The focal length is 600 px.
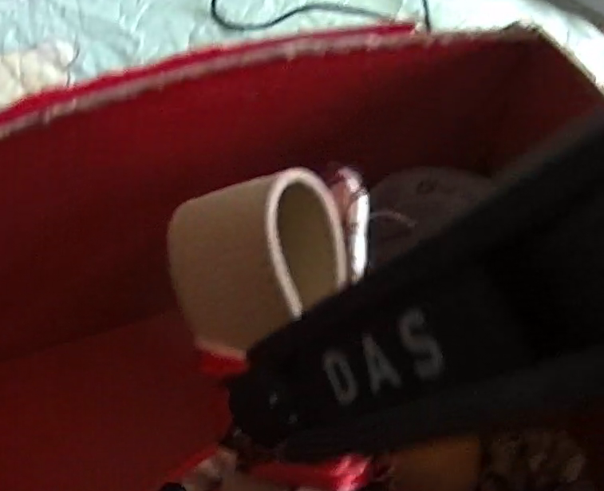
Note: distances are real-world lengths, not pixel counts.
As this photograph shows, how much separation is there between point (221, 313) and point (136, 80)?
8.0cm

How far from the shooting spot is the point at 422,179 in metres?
0.256

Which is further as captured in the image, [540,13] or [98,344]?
[540,13]

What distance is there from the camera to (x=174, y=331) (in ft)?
0.863

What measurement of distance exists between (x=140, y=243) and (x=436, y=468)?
0.138 m

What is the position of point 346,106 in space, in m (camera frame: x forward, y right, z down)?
(0.211, 0.016, -0.051)

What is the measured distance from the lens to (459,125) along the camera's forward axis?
24.0 centimetres

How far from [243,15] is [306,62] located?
0.281 m

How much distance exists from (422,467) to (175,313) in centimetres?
13.6

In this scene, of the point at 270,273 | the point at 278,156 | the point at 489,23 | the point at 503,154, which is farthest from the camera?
the point at 489,23

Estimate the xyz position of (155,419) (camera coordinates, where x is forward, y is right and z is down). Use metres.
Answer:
(0.237, -0.062, 0.072)

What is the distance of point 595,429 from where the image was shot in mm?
217

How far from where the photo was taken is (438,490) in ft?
0.610

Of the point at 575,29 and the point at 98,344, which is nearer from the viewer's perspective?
the point at 98,344

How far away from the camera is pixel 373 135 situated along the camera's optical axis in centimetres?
22.8

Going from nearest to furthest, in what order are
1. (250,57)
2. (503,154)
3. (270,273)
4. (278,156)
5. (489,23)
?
(270,273), (250,57), (278,156), (503,154), (489,23)

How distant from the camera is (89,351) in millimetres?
254

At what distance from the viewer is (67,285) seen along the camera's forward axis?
226 millimetres

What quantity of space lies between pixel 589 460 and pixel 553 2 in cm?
44.1

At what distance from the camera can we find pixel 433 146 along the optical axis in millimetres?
245

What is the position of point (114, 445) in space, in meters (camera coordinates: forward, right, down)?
(0.229, -0.079, 0.082)

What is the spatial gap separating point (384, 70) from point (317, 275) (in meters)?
0.091

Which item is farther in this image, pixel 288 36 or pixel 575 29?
pixel 575 29
